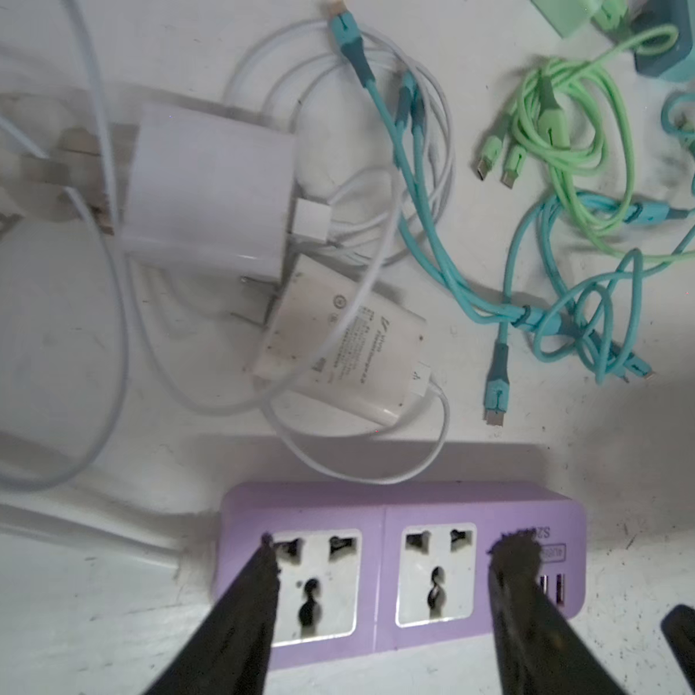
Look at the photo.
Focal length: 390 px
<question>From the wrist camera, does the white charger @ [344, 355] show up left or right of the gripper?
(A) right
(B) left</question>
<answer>B</answer>
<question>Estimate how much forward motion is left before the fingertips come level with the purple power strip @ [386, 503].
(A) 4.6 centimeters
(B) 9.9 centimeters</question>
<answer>A</answer>
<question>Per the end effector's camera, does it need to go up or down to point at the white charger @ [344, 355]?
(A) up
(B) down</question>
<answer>A</answer>
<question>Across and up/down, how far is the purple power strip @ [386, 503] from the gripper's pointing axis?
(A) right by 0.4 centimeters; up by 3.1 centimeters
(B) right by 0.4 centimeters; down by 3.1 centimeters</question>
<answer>B</answer>
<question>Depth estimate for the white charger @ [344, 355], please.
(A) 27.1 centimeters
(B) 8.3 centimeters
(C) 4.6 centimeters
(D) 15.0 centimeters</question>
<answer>D</answer>
